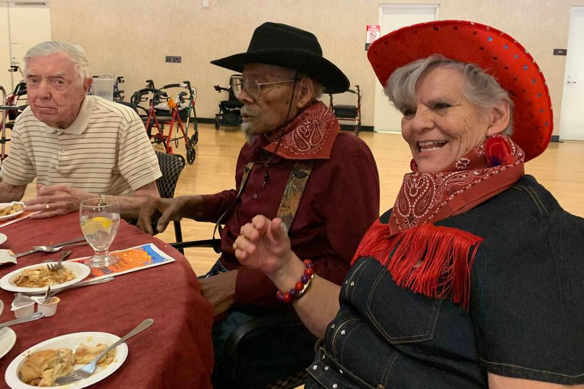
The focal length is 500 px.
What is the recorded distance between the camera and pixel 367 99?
40.1ft

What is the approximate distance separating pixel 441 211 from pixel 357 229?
69 centimetres

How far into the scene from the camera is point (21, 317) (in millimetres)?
1104

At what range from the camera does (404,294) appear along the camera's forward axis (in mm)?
1084

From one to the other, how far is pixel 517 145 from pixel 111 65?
1358 cm

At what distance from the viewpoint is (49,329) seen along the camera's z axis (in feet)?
3.52

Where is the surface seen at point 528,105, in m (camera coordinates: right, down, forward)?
(0.57, -0.21, 1.21)

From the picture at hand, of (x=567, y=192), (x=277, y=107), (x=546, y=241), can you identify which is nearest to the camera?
(x=546, y=241)

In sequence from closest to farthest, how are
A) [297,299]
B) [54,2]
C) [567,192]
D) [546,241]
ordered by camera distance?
[546,241]
[297,299]
[567,192]
[54,2]

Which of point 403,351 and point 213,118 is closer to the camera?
point 403,351

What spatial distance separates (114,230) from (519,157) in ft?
3.62

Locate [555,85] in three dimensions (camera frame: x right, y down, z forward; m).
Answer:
(5.92, -2.45, 11.27)

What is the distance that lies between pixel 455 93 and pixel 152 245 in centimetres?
102

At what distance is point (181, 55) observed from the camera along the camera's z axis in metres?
13.0

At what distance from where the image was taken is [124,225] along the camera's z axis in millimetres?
1850

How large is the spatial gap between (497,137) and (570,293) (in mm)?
421

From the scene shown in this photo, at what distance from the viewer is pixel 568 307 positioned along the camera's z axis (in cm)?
86

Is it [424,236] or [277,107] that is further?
[277,107]

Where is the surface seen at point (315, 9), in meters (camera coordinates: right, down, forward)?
(0.56, -4.43, 11.97)

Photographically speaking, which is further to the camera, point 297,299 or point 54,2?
point 54,2

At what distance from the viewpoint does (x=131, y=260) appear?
147 centimetres

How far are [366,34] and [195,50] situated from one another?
436cm

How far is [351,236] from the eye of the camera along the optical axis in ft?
5.83
